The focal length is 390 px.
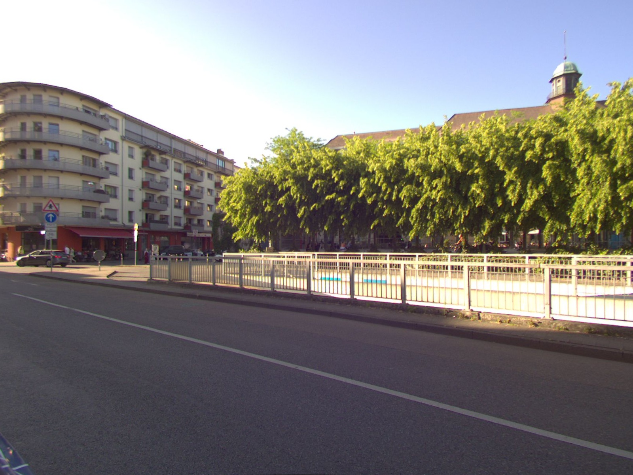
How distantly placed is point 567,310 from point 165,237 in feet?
186

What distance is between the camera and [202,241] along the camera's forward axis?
6947 centimetres

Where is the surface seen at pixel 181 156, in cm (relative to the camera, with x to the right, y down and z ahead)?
(-2175, -1273, 6282)

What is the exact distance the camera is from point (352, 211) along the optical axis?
78.5 ft

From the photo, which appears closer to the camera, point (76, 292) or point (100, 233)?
point (76, 292)

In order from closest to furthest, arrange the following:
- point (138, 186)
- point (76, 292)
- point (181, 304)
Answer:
point (181, 304), point (76, 292), point (138, 186)

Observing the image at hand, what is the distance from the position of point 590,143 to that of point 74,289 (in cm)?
2075

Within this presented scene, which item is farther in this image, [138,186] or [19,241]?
[138,186]

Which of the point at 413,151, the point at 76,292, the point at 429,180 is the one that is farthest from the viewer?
the point at 413,151

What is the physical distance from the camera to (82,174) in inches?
1670

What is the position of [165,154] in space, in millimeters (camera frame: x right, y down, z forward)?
(-22058, -11823, 56667)

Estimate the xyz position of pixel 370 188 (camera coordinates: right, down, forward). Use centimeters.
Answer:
(293, -262, 2171)

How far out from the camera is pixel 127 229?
49069 mm

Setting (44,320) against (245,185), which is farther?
(245,185)

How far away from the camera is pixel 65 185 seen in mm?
41979

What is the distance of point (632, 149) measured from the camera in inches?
553

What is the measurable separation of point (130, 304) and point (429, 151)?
16332mm

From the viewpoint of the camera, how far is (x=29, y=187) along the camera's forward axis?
132 feet

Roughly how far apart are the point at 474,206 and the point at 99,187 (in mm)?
43532

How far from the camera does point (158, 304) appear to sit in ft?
34.8

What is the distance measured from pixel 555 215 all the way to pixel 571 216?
116 cm

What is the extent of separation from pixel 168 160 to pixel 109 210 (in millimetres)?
14703

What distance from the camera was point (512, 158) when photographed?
17634 millimetres
